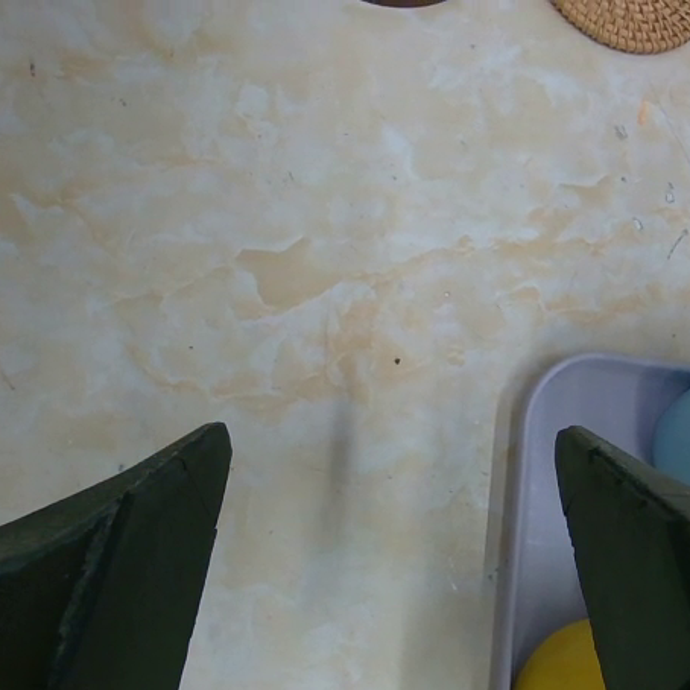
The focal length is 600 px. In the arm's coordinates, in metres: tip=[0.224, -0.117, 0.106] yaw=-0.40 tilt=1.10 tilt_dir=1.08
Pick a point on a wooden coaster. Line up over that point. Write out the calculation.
Wooden coaster: pixel (636, 26)
Going straight down, the gripper lands at: (354, 463)
Gap right in the image ≈ 0.137 m
Gap up in the image ≈ 0.215 m
Image right, in the arm's axes = (cos(yaw), sin(yaw)) = (cos(-0.40), sin(-0.40)) = (0.921, -0.389)
Image up, in the arm's axes = (-sin(yaw), cos(yaw)) = (0.389, 0.921)
Move = gap right · image right + gap up · image up = 0.137 · (0.921, -0.389) + 0.215 · (0.389, 0.921) = (0.210, 0.145) m
Target = tip + move = (0.224, -0.117) + (0.210, 0.145) = (0.434, 0.028) m
Length of the move = √(0.210² + 0.145²) = 0.255 m
Lined up before the move (within 0.02 m)? 0.255 ≥ 0.02, so no
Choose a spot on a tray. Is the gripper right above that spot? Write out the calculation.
Tray: pixel (616, 395)
Going straight down, the gripper lands at: (354, 463)
Gap right in the image ≈ 0.114 m
Gap up in the image ≈ 0.030 m
Image right, in the arm's axes = (cos(yaw), sin(yaw)) = (cos(-0.40), sin(-0.40)) = (0.921, -0.389)
Image up, in the arm's axes = (-sin(yaw), cos(yaw)) = (0.389, 0.921)
Move = gap right · image right + gap up · image up = 0.114 · (0.921, -0.389) + 0.030 · (0.389, 0.921) = (0.117, -0.017) m
Target = tip + move = (0.224, -0.117) + (0.117, -0.017) = (0.341, -0.134) m
Length of the move = √(0.117² + (-0.017)²) = 0.118 m
Lined up (within 0.02 m)? 0.118 ≥ 0.02, so no
